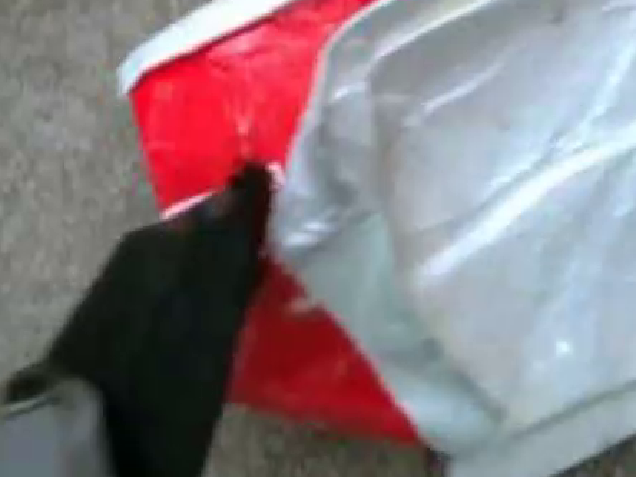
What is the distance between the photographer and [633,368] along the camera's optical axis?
12.2cm

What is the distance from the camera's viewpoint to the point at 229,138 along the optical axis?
0.473 ft

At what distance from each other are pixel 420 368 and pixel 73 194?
87 millimetres

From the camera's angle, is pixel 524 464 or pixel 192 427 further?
pixel 524 464

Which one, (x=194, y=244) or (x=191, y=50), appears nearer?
(x=194, y=244)

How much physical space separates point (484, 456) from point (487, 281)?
27mm

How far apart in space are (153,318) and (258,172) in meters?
0.04

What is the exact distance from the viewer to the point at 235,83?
0.15 m

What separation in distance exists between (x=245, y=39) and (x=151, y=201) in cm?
3.5

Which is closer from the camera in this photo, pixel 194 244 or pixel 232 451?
pixel 194 244

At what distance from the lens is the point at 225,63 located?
0.15 m

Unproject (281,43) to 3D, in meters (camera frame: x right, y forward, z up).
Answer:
(-0.007, 0.146, 0.030)

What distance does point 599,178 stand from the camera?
118 mm

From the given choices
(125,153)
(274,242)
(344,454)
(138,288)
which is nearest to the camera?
(138,288)

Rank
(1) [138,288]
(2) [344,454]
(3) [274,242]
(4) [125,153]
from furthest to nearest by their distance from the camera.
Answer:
(4) [125,153] → (2) [344,454] → (3) [274,242] → (1) [138,288]

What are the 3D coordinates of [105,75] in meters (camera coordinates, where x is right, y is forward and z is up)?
(-0.048, 0.173, 0.029)

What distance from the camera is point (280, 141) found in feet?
0.46

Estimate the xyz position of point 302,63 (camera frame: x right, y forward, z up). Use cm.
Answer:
(-0.3, 14.4, 2.7)

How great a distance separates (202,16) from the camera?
15.4cm

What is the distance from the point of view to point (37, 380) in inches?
3.31

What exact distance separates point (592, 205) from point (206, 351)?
0.222ft

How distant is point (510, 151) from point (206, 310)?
0.179 feet

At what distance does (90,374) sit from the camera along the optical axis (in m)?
0.09
